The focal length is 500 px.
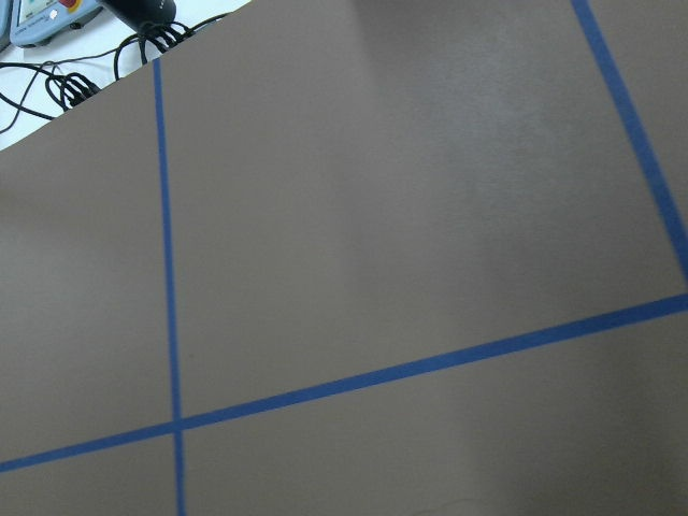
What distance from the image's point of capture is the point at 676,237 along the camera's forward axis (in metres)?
0.306

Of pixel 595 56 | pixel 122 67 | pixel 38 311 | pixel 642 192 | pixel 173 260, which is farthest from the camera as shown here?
pixel 122 67

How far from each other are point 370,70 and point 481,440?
1.011ft

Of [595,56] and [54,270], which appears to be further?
[54,270]

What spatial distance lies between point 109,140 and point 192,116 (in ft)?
0.400

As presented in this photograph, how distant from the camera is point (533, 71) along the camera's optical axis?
1.206 feet

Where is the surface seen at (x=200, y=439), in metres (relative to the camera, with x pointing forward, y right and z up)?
(0.421, -0.122, -0.155)

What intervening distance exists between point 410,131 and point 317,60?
12.5cm

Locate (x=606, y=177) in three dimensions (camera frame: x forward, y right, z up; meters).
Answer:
(0.330, 0.175, 0.052)

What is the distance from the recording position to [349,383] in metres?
0.375

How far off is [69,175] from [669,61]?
59.3cm

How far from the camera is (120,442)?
457 mm

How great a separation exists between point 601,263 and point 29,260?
1.934ft

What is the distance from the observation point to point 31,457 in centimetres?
50.2

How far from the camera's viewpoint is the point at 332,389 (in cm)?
38.0

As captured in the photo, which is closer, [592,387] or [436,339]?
[592,387]

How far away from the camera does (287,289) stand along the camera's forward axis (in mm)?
417

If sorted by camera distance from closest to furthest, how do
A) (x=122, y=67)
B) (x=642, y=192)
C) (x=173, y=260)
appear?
(x=642, y=192)
(x=173, y=260)
(x=122, y=67)

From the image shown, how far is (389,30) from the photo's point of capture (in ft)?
1.412

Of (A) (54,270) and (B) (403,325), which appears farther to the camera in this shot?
(A) (54,270)

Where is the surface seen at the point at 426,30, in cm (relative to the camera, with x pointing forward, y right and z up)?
(41.4, 6.8, 18.9)

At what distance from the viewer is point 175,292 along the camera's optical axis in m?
0.469
